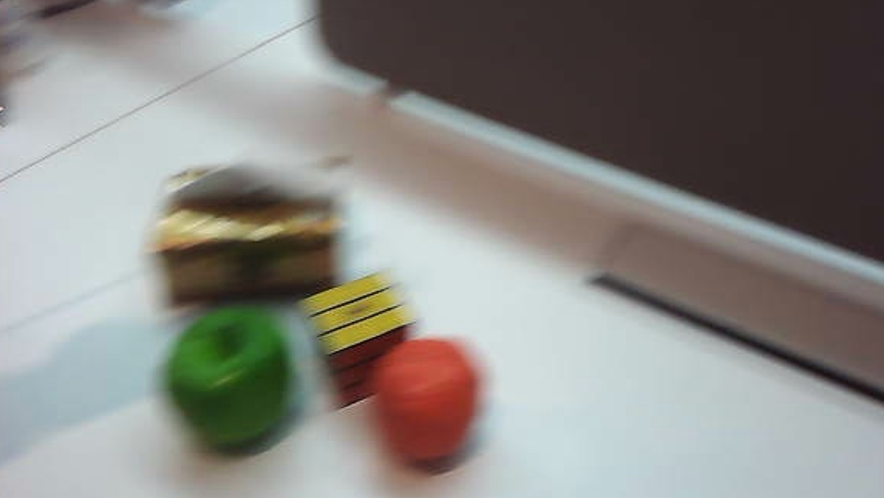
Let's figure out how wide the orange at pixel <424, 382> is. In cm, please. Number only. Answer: 6.4
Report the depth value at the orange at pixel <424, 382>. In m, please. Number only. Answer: 0.425
